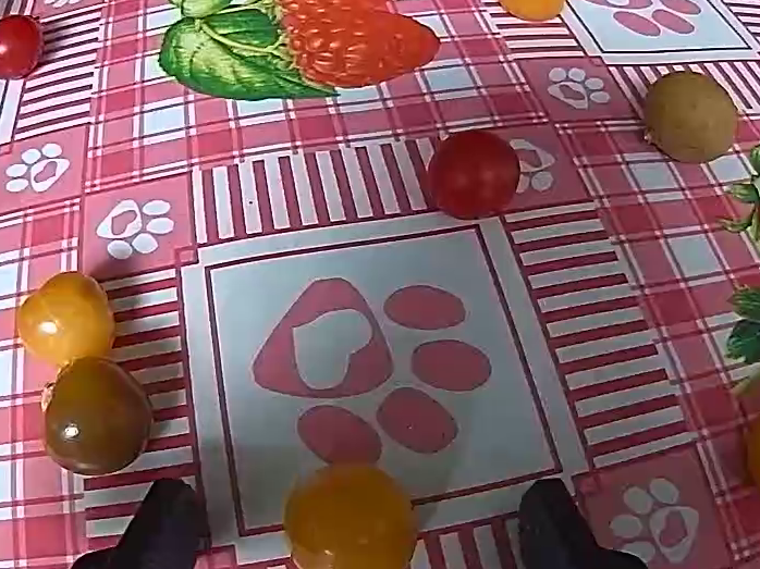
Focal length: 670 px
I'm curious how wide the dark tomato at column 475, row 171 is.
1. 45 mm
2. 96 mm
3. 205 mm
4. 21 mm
4. 21 mm

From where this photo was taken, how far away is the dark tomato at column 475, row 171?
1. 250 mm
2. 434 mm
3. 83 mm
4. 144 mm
4. 144 mm

